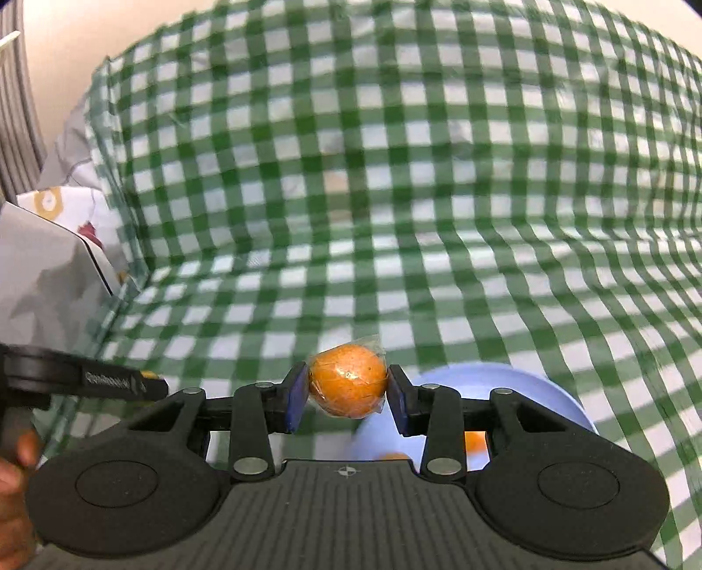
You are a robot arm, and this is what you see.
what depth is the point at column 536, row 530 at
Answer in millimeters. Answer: 35
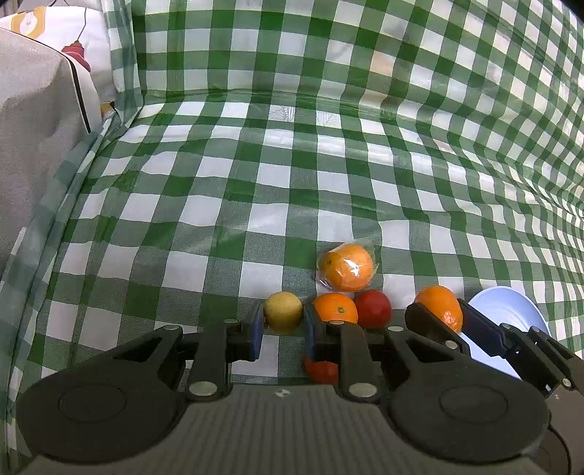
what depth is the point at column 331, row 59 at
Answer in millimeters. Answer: 290
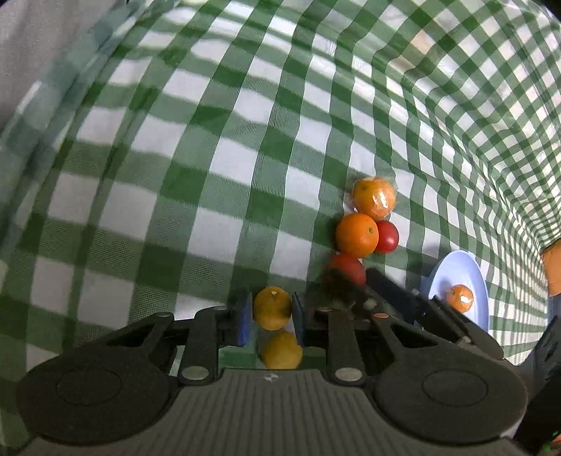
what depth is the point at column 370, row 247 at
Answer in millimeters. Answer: 204
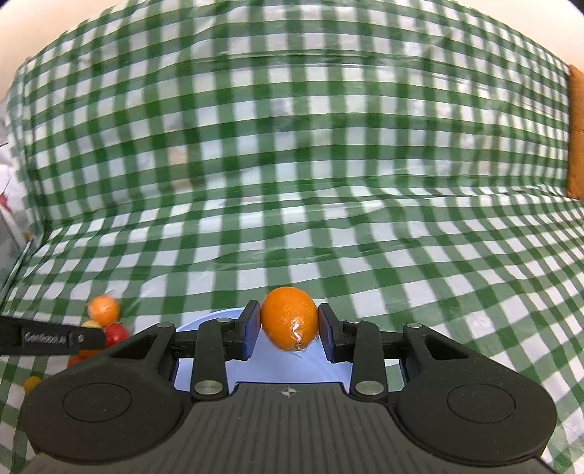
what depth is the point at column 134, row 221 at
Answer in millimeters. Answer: 422
